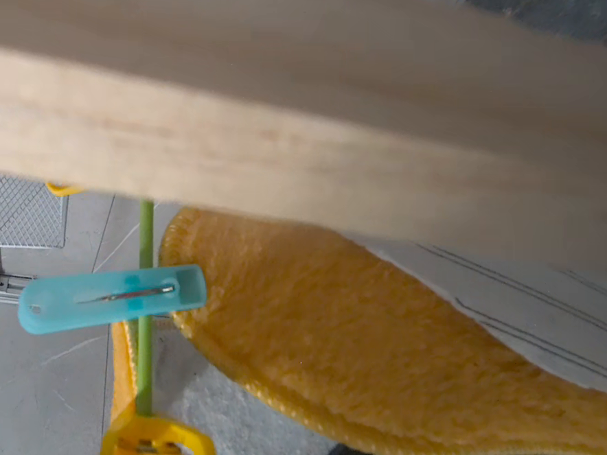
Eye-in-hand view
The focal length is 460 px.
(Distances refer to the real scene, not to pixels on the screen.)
(1) What is the Euclidean distance between the spot at pixel (305, 305) and the spot at pixel (176, 277)?
Solution: 0.049 m
(2) Quick one: depth of the spot at pixel (305, 305)?
Solution: 0.180 m
(3) Less than 0.083 m between the lens and the spot at pixel (369, 327)? True or false?
Solution: false
